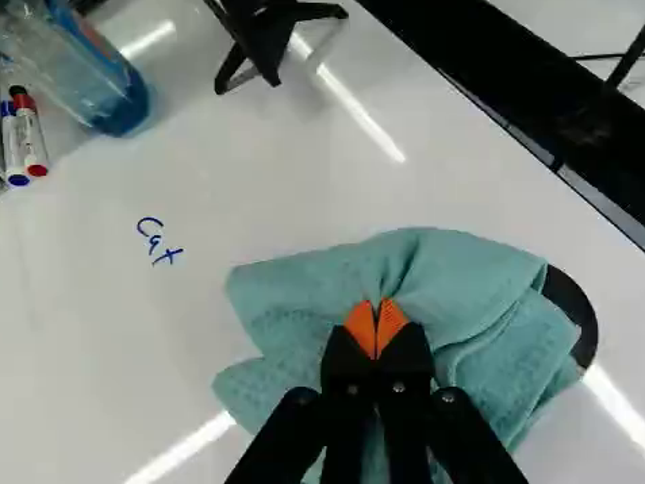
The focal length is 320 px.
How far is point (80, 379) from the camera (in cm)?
24.3
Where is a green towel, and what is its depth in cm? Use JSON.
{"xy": [455, 281], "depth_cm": 19.1}
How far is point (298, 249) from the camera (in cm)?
25.5
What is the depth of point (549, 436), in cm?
19.0
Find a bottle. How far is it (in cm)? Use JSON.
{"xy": [111, 95], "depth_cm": 28.6}
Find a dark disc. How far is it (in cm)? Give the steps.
Location: (579, 298)
Endpoints: (550, 265), (594, 357)
Apparent size = sqrt((594 - 550)**2 + (357 - 265)**2) = 102 px
Real size ~ 6.4 cm
Depth = focal length * real size / apparent size = 320 * 6.4 / 102 = 20.1 cm
